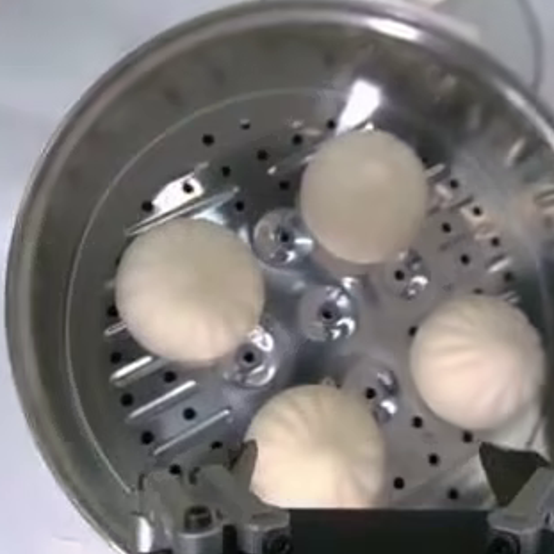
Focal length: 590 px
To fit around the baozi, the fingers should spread 3 in.
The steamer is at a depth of 11 in.
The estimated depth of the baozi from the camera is 12 in.
